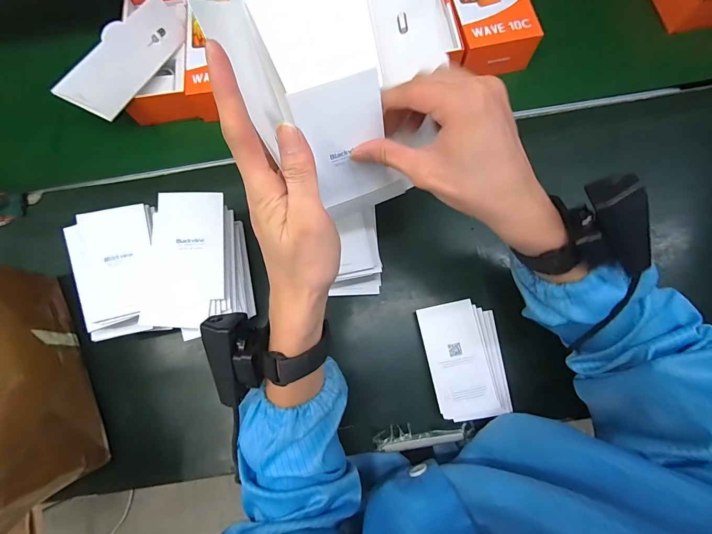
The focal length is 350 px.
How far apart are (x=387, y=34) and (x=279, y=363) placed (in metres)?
0.26

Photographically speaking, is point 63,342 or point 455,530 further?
point 63,342

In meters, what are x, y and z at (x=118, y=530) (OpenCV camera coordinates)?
(-0.711, 0.789, 1.042)

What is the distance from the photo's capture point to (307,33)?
0.817 ft

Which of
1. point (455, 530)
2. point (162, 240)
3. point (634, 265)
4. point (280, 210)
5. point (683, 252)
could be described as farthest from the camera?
point (683, 252)

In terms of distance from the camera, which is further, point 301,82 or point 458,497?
point 458,497

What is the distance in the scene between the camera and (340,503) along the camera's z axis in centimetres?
33.5

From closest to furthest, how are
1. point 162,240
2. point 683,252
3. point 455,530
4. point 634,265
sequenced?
point 634,265, point 455,530, point 162,240, point 683,252

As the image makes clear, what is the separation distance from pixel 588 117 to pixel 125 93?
60.0 cm

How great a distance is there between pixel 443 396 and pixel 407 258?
0.563 feet

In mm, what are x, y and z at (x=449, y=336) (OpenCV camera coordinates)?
(110, 83, 412)

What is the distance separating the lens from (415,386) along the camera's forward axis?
1.380ft

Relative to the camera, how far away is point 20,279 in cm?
40.1

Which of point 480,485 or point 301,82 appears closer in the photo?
point 301,82

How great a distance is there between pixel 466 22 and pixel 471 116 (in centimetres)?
33.9

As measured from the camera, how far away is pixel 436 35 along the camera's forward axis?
285 millimetres

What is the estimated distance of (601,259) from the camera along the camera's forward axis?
25.9 centimetres

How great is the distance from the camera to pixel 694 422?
0.24 metres

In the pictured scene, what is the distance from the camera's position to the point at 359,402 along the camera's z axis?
0.42 meters

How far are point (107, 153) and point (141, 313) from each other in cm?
53.5

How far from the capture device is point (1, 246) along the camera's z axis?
479 millimetres

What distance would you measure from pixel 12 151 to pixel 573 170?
879 mm

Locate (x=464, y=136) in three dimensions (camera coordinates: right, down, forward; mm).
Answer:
(71, -85, 227)
